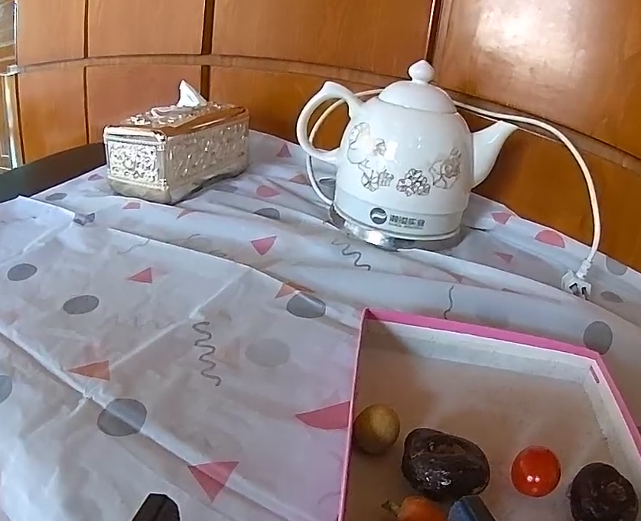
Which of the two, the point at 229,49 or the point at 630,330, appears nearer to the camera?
the point at 630,330

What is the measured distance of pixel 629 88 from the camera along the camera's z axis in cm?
44.1

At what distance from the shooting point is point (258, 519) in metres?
0.195

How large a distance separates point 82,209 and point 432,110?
408 mm

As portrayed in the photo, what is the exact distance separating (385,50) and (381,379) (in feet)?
1.551

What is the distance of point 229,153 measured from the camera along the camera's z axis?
0.616m

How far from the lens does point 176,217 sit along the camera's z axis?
0.498 meters

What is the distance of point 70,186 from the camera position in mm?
603

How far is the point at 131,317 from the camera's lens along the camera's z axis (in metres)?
0.338

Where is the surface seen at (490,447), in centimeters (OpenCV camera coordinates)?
(10.3, 10.7, 25.1)

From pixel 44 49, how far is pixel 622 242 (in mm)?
1255

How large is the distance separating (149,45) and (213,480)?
2.686 feet

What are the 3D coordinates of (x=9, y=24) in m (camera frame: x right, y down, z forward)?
(-1.363, -1.192, 1.619)

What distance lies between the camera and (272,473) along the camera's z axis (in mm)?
222

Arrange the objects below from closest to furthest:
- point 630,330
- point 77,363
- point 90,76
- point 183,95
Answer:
1. point 77,363
2. point 630,330
3. point 183,95
4. point 90,76

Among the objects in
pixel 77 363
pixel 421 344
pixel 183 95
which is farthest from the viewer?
pixel 183 95

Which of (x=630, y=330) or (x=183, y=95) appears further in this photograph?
(x=183, y=95)

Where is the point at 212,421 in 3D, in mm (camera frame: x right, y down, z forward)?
(-62, 90, 250)

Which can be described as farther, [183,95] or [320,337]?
[183,95]

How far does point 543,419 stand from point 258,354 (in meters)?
0.199

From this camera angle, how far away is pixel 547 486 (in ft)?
0.684

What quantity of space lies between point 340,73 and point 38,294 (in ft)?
1.597

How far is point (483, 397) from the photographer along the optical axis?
289 millimetres
